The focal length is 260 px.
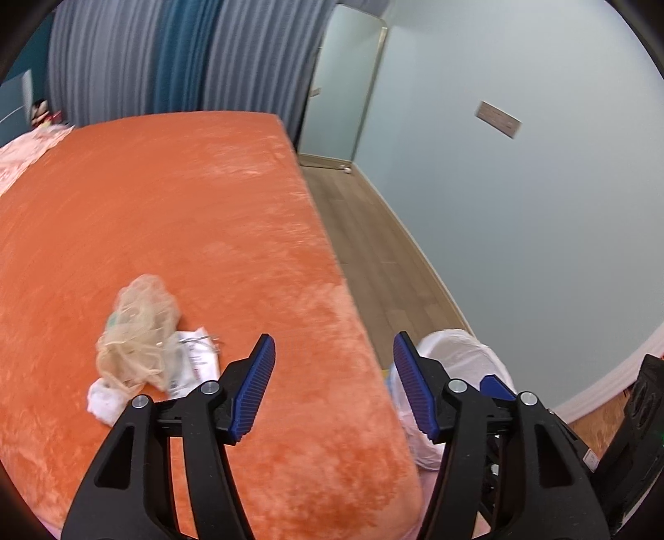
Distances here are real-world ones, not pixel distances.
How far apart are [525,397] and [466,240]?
1.208m

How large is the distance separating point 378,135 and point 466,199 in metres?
0.965

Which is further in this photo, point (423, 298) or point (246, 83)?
point (246, 83)

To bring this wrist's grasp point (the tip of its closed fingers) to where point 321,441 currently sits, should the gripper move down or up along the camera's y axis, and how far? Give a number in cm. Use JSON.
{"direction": "down", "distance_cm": 18.5}

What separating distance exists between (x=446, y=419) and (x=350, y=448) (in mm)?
284

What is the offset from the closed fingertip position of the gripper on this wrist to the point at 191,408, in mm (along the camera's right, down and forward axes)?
(-45, 9, -67)

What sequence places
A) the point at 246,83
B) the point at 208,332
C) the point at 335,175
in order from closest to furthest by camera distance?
the point at 208,332, the point at 246,83, the point at 335,175

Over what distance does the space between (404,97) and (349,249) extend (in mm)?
1120

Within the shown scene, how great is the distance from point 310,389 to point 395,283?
100.8 centimetres

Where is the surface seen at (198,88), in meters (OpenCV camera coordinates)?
(-0.948, -1.278, 1.265)

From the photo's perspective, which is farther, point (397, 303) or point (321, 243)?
point (397, 303)

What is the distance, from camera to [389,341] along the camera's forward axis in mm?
1015

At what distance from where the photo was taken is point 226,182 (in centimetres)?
63.0

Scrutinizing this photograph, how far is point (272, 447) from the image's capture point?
25.6cm

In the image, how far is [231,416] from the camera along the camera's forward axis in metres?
0.066

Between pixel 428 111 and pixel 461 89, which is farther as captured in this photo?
pixel 428 111

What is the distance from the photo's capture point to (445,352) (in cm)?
45.2

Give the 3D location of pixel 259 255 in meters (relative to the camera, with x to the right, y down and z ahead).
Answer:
(-0.141, -0.029, 0.478)

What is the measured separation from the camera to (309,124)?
5.886 feet

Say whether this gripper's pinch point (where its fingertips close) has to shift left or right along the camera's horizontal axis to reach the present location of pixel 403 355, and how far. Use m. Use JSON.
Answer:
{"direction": "right", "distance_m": 0.030}

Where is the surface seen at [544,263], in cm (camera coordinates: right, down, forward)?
(81.2, -2.7, 73.4)

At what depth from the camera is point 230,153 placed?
29.93 inches

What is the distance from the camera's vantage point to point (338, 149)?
2030 millimetres

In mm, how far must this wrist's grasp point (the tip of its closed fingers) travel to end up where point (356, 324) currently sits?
321

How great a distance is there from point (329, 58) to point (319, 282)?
1.889 meters

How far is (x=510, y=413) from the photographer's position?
62 millimetres

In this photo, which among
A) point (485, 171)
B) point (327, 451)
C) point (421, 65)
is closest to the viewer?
point (327, 451)
